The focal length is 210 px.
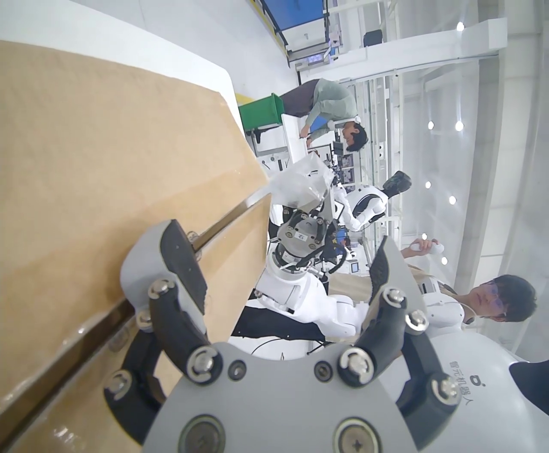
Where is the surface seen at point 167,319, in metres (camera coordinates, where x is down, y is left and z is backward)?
(0.032, 0.039, -0.069)

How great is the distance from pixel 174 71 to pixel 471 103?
18.331 ft

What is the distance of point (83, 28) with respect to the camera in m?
0.22

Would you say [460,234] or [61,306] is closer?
[61,306]

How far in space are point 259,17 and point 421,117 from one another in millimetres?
4346

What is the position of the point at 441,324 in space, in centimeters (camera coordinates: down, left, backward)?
(24.0, -39.5, -48.0)

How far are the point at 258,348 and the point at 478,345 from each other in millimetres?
2152

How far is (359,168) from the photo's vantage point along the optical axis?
5.82 m

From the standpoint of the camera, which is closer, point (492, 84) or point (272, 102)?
point (272, 102)

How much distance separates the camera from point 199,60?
1.517 feet

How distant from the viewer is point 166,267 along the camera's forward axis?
0.272ft

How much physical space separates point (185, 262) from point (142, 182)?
0.200 feet

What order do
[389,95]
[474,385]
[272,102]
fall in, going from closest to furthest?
[474,385] < [272,102] < [389,95]

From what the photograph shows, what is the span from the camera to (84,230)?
0.09 meters

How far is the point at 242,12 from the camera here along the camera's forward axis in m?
2.36

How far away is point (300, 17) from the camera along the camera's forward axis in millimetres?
3462

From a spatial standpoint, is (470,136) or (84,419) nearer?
(84,419)

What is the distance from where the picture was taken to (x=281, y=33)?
3902mm

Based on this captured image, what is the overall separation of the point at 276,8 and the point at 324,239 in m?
4.68

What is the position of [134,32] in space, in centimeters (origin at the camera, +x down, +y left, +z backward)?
(-30.4, 23.0, -29.4)

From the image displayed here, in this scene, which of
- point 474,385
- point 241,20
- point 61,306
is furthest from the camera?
point 241,20

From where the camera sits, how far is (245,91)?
2350mm

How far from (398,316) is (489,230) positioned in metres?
5.85
